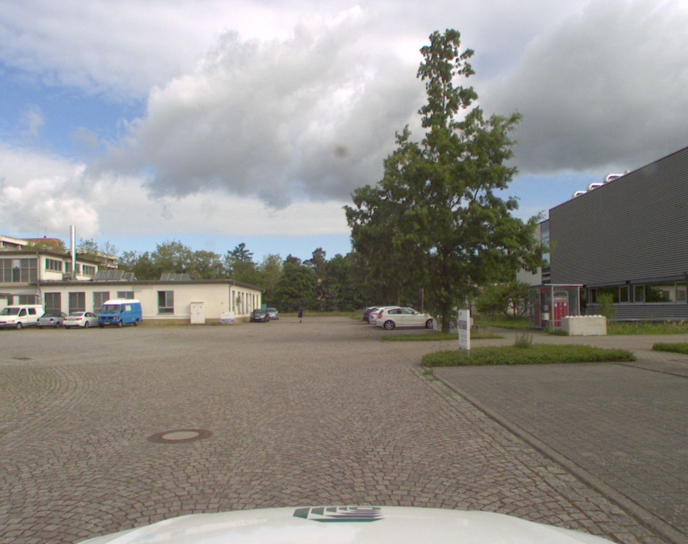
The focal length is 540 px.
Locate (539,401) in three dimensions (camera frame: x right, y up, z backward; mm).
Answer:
(2936, -1928, -8060)

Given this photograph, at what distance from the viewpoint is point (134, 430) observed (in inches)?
269

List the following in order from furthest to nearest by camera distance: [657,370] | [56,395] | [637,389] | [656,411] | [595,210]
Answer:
[595,210] > [657,370] > [56,395] > [637,389] > [656,411]

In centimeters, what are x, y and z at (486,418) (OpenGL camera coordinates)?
(188, -191, -704)

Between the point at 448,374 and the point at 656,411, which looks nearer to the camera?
the point at 656,411

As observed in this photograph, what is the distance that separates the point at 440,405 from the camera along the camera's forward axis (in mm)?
8028

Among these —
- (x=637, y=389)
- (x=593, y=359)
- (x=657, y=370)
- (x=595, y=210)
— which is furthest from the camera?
(x=595, y=210)

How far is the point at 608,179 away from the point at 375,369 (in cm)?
2952

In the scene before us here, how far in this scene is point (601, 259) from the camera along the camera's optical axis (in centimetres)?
3468

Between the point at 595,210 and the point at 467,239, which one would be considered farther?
the point at 595,210

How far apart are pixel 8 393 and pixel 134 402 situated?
3.39 m

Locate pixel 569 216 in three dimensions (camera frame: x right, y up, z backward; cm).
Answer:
(1619, 382, -3933)

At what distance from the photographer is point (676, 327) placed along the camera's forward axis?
23.5 meters

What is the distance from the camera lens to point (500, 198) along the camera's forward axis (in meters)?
23.4

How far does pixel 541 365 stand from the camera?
12.5 meters

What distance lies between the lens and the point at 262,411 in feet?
25.6

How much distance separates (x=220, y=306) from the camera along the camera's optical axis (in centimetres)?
5163

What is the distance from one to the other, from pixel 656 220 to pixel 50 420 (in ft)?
98.5

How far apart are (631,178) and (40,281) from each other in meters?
50.9

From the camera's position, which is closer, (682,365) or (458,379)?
(458,379)

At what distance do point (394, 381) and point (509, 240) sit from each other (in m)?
12.9

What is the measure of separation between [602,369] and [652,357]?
9.83 ft

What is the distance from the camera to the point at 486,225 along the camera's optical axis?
72.0ft
